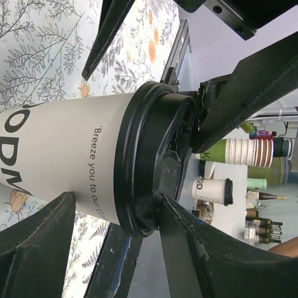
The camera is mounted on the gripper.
**Question:** What advance is still needed to bring the fingertips level with the cup at column 62, row 161?
**Answer:** 0.5 in.

**Question:** What is the lateral distance, with direction, from the gripper tips to the cup at column 62, row 161?
**Answer:** 1.1 in to the left.

